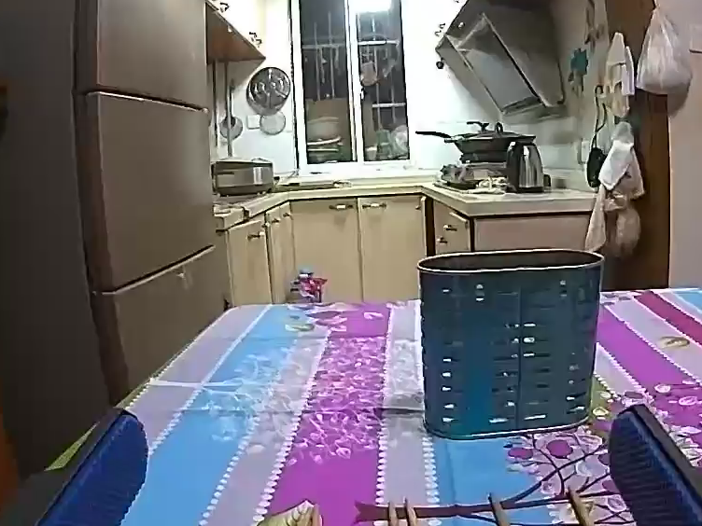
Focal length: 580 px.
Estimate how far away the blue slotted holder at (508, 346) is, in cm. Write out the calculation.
True size ~ 14.6 cm
Opposite edges: (421, 346), (596, 342)
Size in the image = sqrt((596 - 421)**2 + (346 - 342)**2) = 175 px
Depth = focal length * true size / size in the image = 580 * 14.6 / 175 = 48.4 cm
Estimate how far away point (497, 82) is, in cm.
285.2
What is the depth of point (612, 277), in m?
1.901
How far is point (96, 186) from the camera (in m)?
0.914
